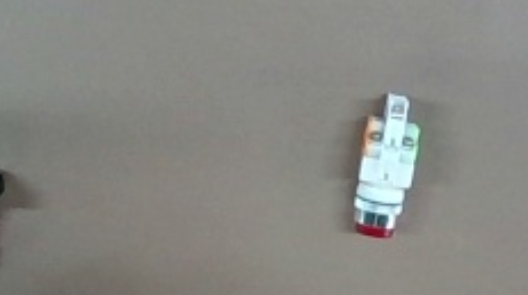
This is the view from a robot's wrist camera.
Prompt: Tell me the actual length of the red button. Roughly is fine.
Response: 84 millimeters

Prompt: Tell me the distance from the viewpoint to the red button. Roughly is fine.
Response: 503 millimeters

Prompt: Would you mind estimating how wide the red button is? Roughly is fine.
Response: 31 millimeters

